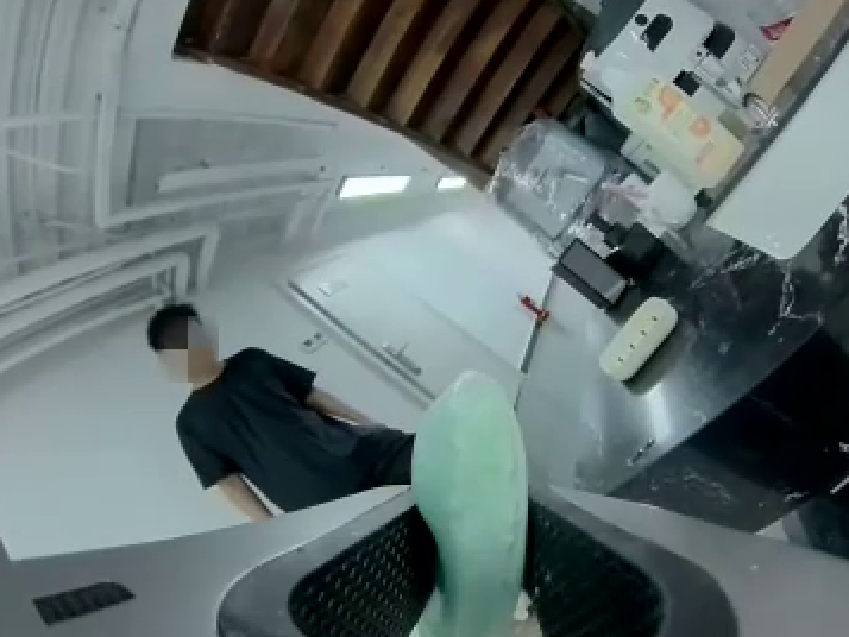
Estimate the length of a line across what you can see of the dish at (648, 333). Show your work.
Actual size: about 10.6 cm
Edge pixels: (606, 375), (669, 304)
Size in pixels = sqrt((669 - 606)^2 + (375 - 304)^2) = 95 px
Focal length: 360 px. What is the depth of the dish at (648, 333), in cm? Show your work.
Depth = focal length * actual size / size in pixels = 360 * 10.6 / 95 = 40.2 cm
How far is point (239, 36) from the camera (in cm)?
120.5
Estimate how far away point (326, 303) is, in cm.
241.7
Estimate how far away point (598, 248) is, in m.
0.606
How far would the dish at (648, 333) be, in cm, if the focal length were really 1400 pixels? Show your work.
Depth = focal length * actual size / size in pixels = 1400 * 10.6 / 95 = 156.2 cm
